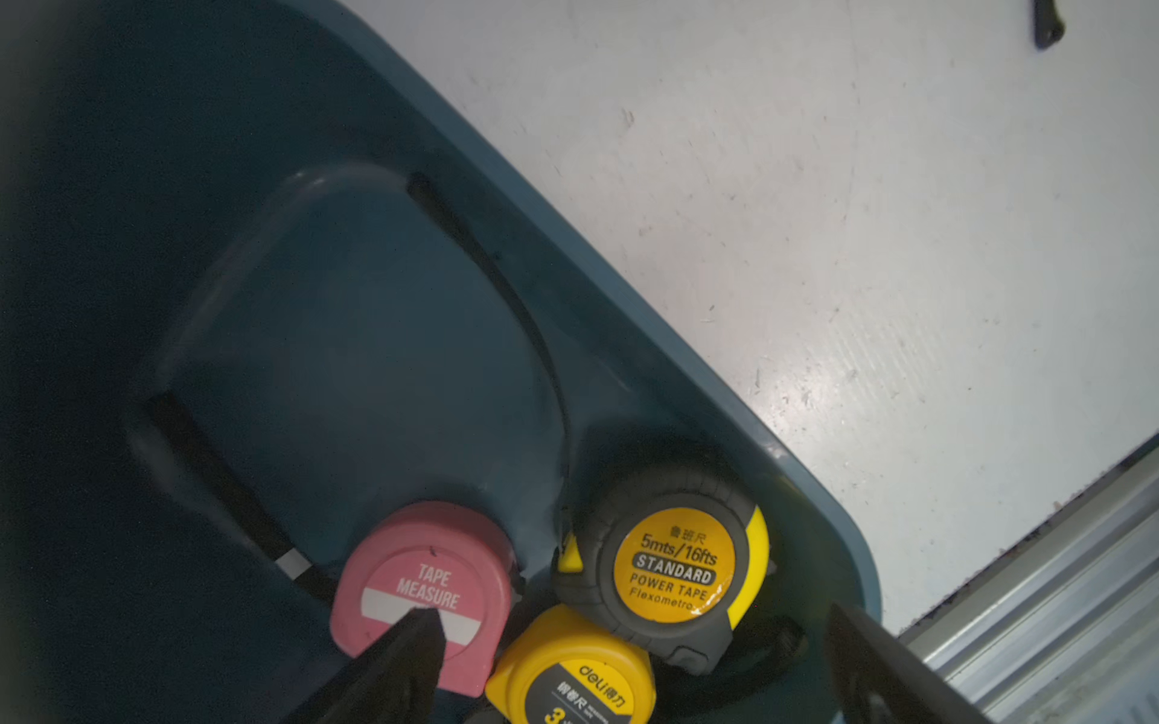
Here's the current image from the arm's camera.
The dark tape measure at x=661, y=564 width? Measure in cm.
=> 6.1
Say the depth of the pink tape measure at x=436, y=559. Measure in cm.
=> 13.8
